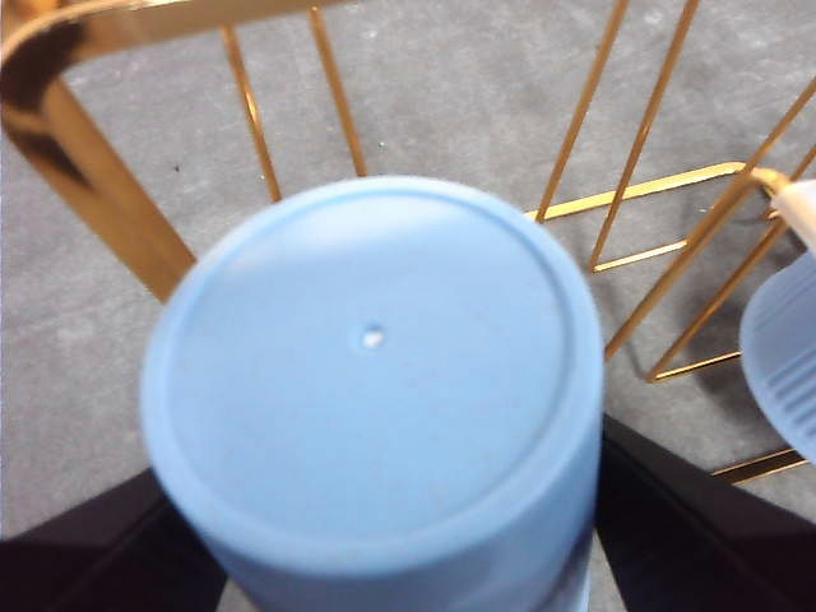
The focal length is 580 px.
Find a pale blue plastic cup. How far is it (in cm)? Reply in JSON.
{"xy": [372, 376], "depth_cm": 7.4}
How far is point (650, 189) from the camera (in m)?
0.271
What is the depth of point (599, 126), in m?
0.293
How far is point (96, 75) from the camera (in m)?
0.329
